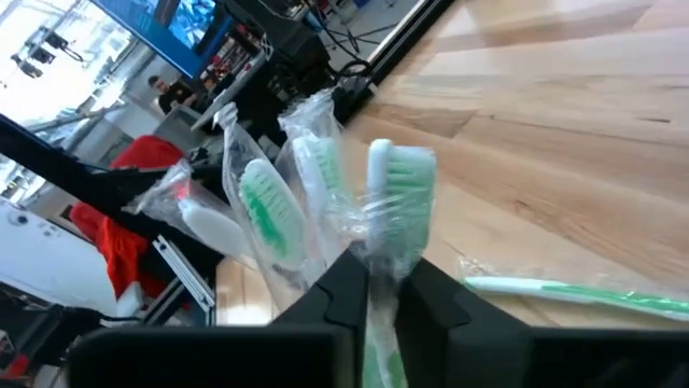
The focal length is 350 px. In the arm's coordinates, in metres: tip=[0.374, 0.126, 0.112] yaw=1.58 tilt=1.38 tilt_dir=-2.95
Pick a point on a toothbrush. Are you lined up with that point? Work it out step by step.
Toothbrush: pixel (659, 306)
Spot straight below the gripper: below the picture
Error right in the picture ≈ 0.057 m
Error up in the picture ≈ 0.020 m
Picture right, in the arm's axes = (cos(yaw), sin(yaw)) = (cos(1.58), sin(1.58)) = (-0.009, 1.000)
Picture up, in the arm's axes = (-sin(yaw), cos(yaw)) = (-1.000, -0.009)
Move = error right · picture right + error up · picture up = 0.057 · (-0.009, 1.000) + 0.020 · (-1.000, -0.009) = (-0.021, 0.057) m
New position = tip + move = (0.374, 0.126) + (-0.021, 0.057) = (0.353, 0.183) m
Distance to move = √((-0.021)² + 0.057²) = 0.061 m
Lined up (within 0.02 m)? 0.061 ≥ 0.02, so no
